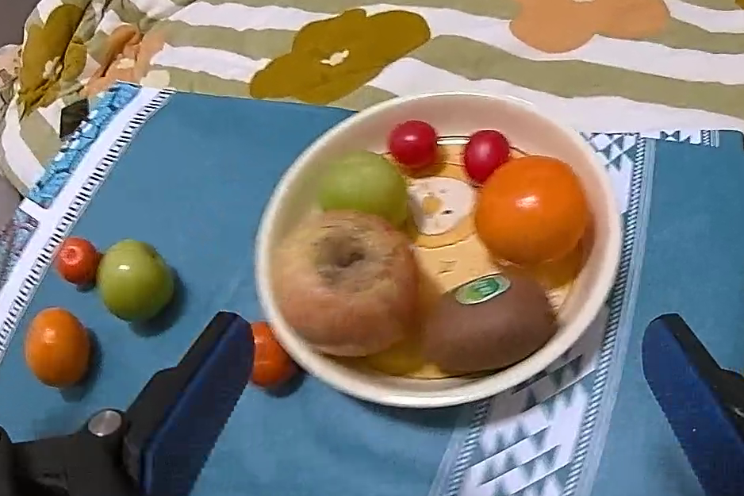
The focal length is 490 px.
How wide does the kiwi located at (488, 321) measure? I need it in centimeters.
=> approx. 4.3 centimeters
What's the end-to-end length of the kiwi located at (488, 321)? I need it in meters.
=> approx. 0.063 meters
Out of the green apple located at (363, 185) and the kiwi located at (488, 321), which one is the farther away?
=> the green apple
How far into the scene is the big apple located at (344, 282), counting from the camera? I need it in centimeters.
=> approx. 20.5 centimeters
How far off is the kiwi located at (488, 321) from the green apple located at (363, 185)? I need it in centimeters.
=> approx. 10.2 centimeters
